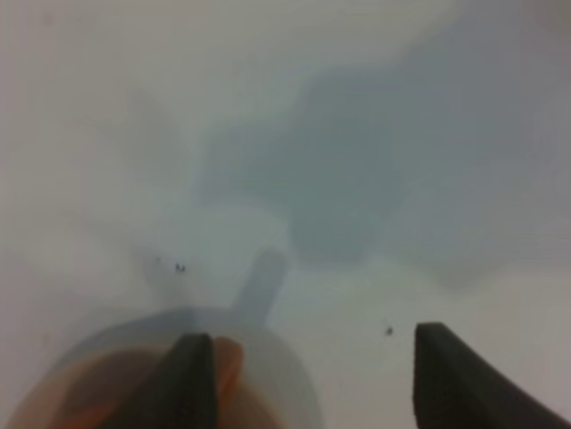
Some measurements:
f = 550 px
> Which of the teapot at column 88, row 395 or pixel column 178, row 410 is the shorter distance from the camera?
pixel column 178, row 410
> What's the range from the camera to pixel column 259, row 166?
roughly 19.2 centimetres
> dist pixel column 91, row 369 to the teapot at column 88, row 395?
roughly 0.9 centimetres
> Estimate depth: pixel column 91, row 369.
roughly 19.7 centimetres
